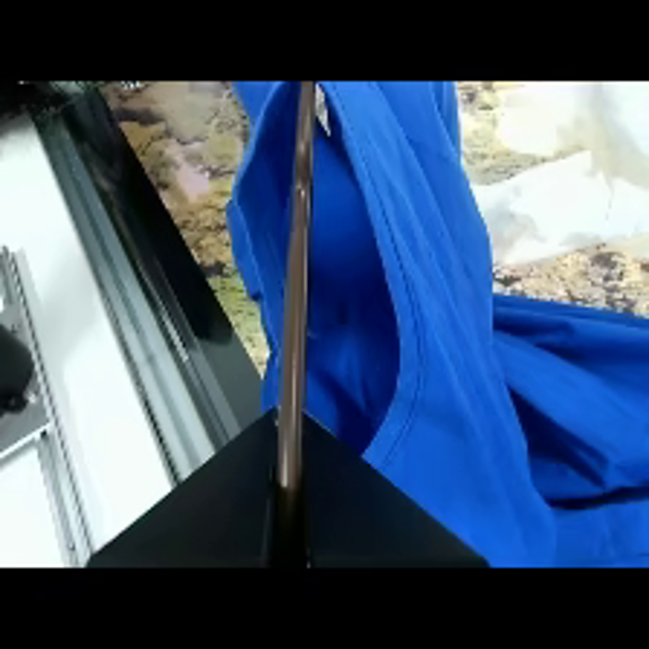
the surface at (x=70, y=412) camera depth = 61.8 cm
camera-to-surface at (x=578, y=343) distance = 44.1 cm
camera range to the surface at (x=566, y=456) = 41.5 cm
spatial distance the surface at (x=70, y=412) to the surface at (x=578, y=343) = 43.4 cm
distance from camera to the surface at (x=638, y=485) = 39.8 cm
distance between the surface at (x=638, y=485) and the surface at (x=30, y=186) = 80.3 cm
